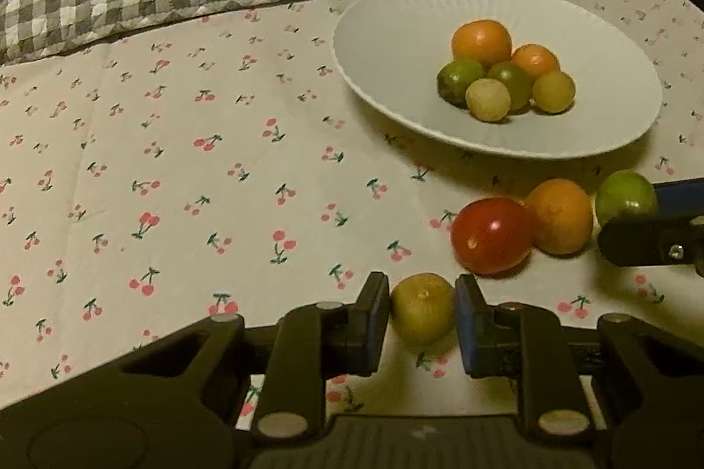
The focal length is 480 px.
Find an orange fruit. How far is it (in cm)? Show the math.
Location: (484, 40)
Opposite edges: (453, 54), (510, 35)
Size in the image = √((510 - 453)² + (54 - 35)²) = 60 px
Physical size ≈ 4.0 cm
Depth = focal length · physical size / size in the image = 480 · 4.0 / 60 = 32.0 cm
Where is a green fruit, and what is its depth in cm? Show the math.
Location: (459, 75)
Opposite edges: (445, 99), (471, 59)
Size in the image = √((471 - 445)² + (99 - 59)²) = 48 px
Physical size ≈ 3.0 cm
Depth = focal length · physical size / size in the image = 480 · 3.0 / 48 = 30.0 cm
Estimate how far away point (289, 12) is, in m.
0.375
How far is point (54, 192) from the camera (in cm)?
22.1
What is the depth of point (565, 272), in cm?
22.0
